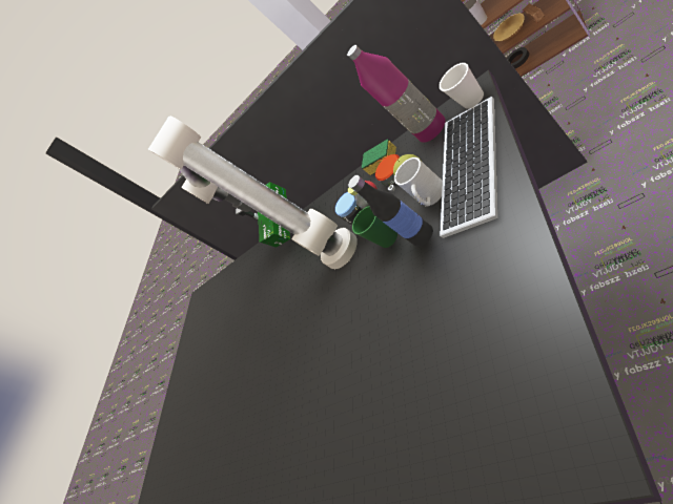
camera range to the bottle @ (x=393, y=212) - 102.0 cm
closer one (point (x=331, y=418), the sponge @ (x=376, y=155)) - point (x=331, y=418)
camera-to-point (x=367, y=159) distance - 138.2 cm
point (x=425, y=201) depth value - 109.0 cm
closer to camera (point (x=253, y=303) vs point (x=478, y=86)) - point (x=478, y=86)
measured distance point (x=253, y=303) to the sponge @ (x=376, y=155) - 61.9 cm
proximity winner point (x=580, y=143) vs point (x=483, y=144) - point (x=483, y=144)
